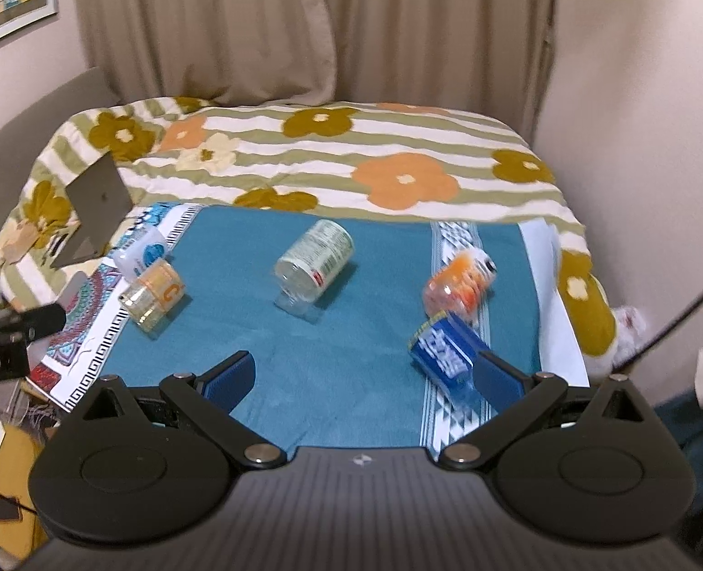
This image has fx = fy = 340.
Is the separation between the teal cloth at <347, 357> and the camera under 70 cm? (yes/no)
yes
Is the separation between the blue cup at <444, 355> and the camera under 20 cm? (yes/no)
no
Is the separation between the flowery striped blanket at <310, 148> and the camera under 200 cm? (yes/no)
yes
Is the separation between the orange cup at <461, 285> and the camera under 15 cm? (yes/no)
no
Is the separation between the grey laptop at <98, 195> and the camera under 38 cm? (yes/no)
no
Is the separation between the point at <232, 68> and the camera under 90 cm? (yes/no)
no
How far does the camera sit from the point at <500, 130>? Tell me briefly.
113.9 cm or so.
